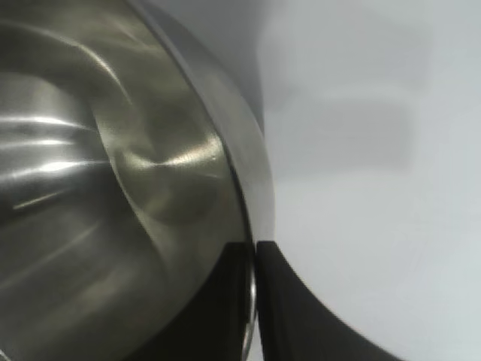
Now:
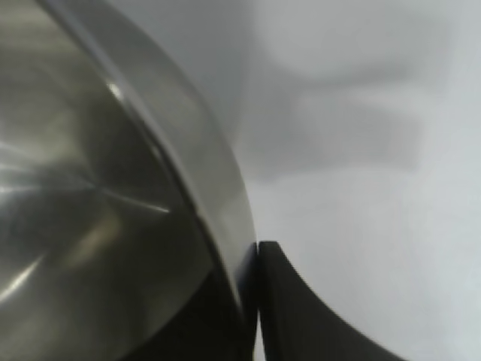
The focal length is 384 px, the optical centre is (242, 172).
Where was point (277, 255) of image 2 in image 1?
on the gripper
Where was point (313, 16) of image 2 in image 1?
out of view
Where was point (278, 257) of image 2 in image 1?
on the gripper
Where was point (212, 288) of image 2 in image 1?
on the gripper
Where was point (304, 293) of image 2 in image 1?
on the gripper
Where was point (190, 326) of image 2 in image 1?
on the gripper
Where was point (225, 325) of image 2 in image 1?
on the gripper
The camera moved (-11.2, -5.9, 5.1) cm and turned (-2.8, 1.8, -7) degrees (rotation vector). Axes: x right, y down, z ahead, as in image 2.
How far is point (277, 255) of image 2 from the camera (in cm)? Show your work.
Match in image 1: it moves with the camera, so can't triangulate
Depth by eye ≈ 10.8 cm
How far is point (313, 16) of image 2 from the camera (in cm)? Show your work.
Match in image 1: out of view, so can't triangulate
Depth by eye ≈ 17.1 cm
